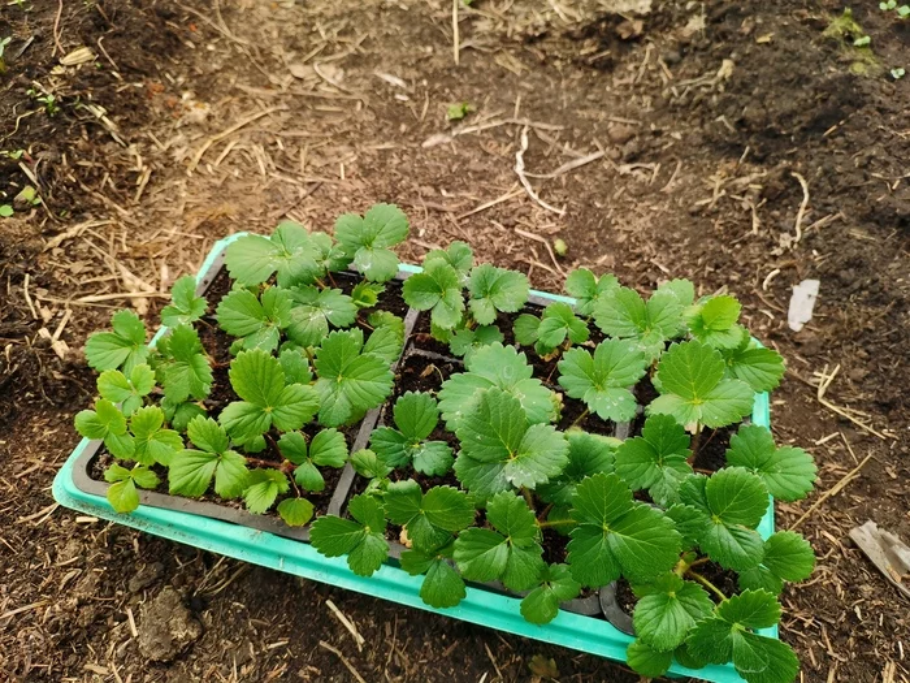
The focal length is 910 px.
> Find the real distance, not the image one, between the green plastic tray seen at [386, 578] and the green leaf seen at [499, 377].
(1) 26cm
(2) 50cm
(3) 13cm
(3)
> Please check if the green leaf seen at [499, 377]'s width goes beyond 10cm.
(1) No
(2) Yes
(1)
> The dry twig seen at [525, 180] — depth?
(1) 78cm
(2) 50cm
(1)
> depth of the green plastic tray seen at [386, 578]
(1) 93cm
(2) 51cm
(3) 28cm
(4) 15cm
(2)
